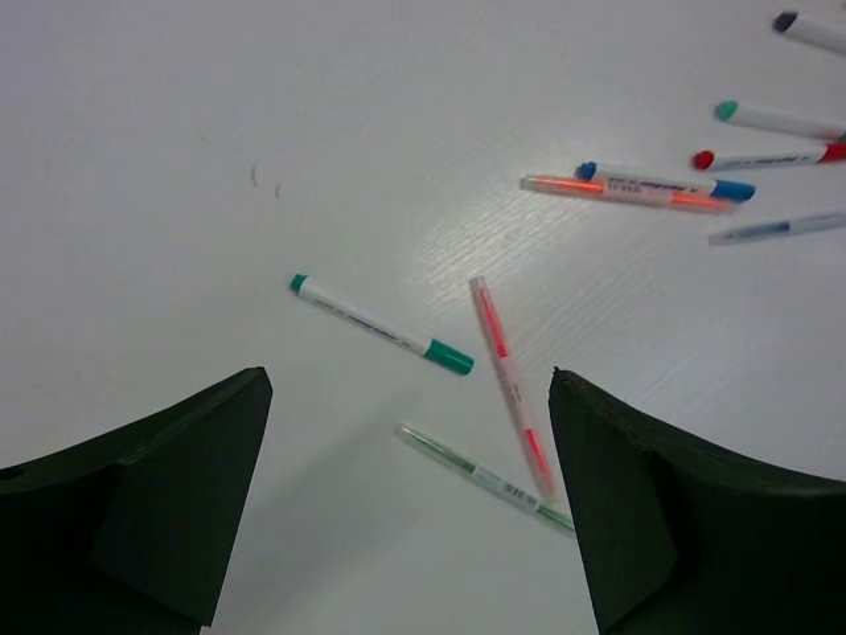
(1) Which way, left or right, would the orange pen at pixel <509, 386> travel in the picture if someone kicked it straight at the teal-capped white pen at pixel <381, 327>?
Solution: left
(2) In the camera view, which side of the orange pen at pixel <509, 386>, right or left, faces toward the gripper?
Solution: left
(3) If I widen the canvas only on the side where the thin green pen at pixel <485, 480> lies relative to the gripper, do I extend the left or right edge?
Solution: right
